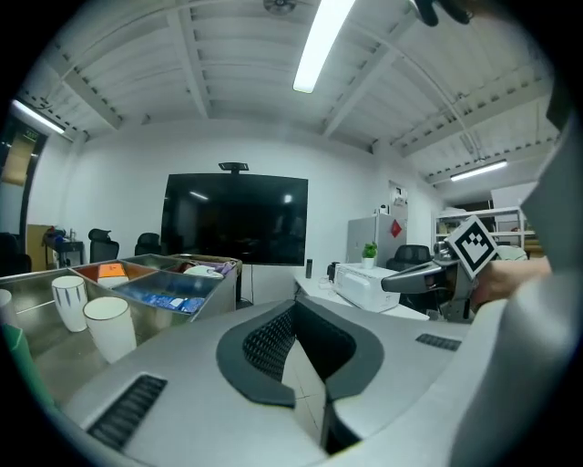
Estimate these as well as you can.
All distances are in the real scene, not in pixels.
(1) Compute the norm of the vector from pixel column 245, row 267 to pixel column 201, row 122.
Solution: 194 cm
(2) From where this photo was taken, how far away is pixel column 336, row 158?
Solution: 176 cm
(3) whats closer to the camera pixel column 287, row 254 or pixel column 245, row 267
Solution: Pixel column 287, row 254
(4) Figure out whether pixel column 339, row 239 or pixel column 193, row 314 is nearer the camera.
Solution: Pixel column 193, row 314
